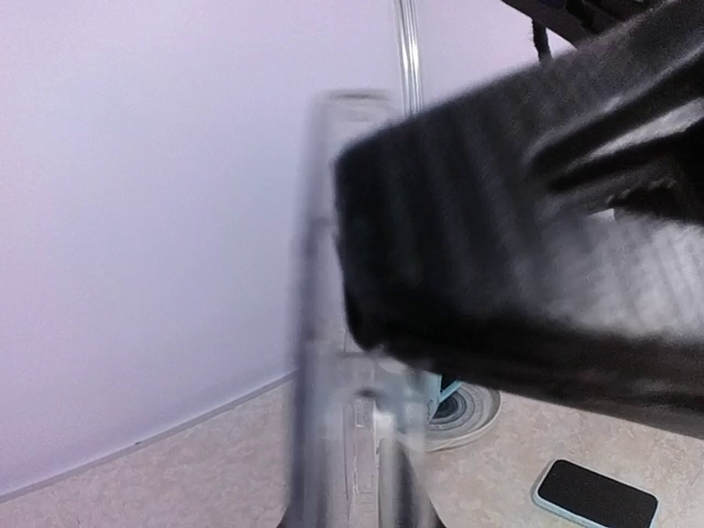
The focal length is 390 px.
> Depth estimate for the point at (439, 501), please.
About 38.1cm from the camera.
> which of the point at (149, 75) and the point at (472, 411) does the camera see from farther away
The point at (472, 411).
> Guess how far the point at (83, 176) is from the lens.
That's 40.6cm.
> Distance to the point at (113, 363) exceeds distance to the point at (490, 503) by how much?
10.9cm farther.
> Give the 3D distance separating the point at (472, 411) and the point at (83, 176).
Approximately 61.6cm.
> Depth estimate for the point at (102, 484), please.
The camera is 39.8cm from the point at (102, 484).
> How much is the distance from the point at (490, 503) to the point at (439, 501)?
Roughly 5.9cm in a straight line.
